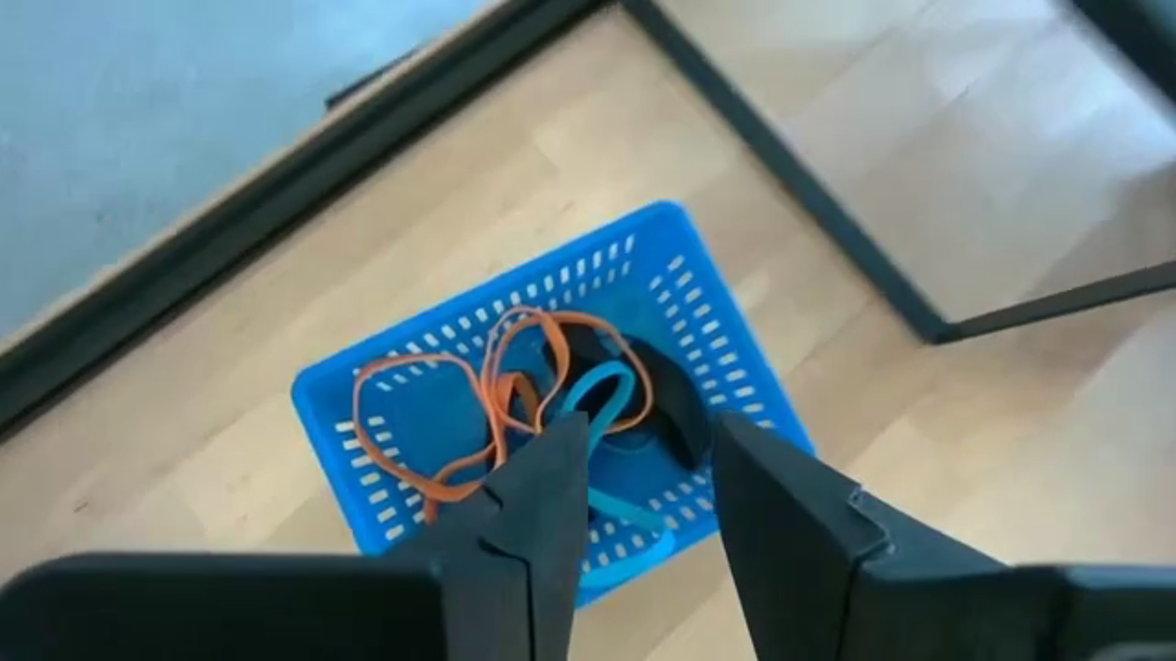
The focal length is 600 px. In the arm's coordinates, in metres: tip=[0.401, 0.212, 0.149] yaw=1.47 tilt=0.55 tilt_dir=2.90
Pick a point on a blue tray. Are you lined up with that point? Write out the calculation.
Blue tray: at (631, 274)
Spot straight below the gripper: (589, 450)
Gap right in the image ~ 0.017 m
Gap up in the image ~ 0.076 m
Image right, in the arm's axes = (cos(yaw), sin(yaw)) = (cos(1.47), sin(1.47)) = (0.101, 0.995)
Image up, in the arm's axes = (-sin(yaw), cos(yaw)) = (-0.995, 0.101)
Move = gap right * image right + gap up * image up = 0.017 * (0.101, 0.995) + 0.076 * (-0.995, 0.101) = (-0.074, 0.025) m
New position = tip + move = (0.401, 0.212) + (-0.074, 0.025) = (0.327, 0.237) m
Length of the move = sqrt((-0.074)**2 + 0.025**2) = 0.078 m
Lined up (within 0.02 m)? 0.078 >= 0.02, so no
